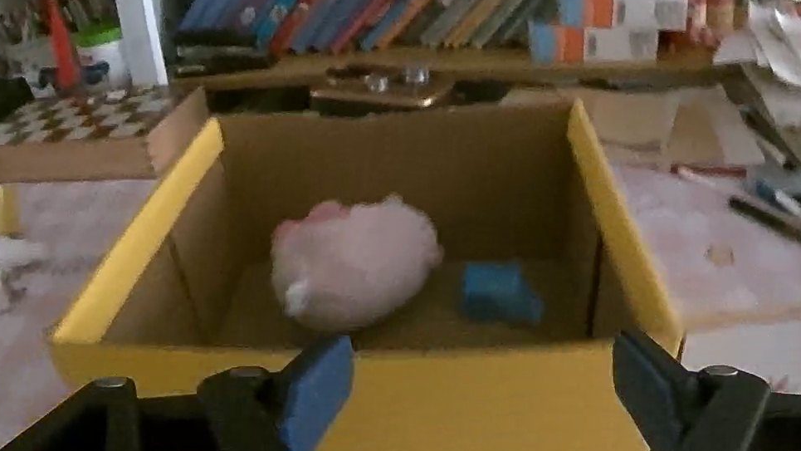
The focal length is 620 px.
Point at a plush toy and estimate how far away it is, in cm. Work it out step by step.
Position in the image: (346, 265)
Edges: (336, 203), (374, 322)
Size in the image = sqrt((374 - 336)**2 + (322 - 203)**2) = 125 px
True size ~ 6.7 cm
Depth = focal length * true size / size in the image = 620 * 6.7 / 125 = 33.2 cm
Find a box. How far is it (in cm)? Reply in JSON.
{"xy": [461, 415], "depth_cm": 20.2}
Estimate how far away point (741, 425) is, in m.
0.072
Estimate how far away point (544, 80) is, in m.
0.671
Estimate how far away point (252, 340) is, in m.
0.345
